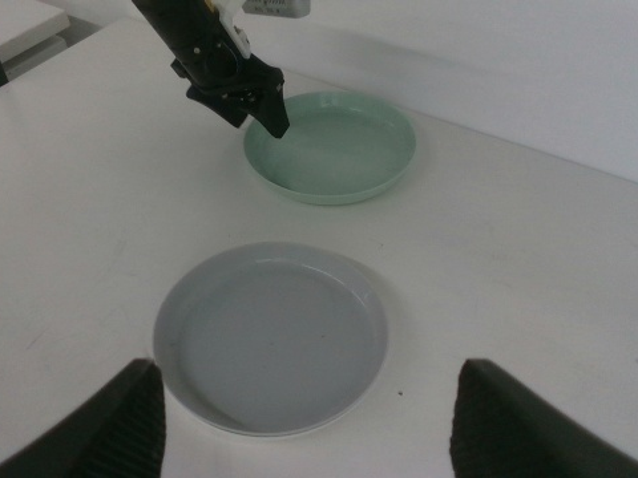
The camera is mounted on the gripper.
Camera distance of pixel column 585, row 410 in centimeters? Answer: Roughly 45.8 centimetres.
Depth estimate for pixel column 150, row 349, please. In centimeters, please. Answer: Maybe 47.8 centimetres.
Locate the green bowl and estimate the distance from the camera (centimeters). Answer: column 339, row 148, 64.4 centimetres
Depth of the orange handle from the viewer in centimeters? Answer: I can't spot any orange handle.
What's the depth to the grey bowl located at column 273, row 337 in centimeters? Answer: Looks like 48.6 centimetres.
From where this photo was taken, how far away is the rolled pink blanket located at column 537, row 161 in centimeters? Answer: I can't find the rolled pink blanket in this picture.
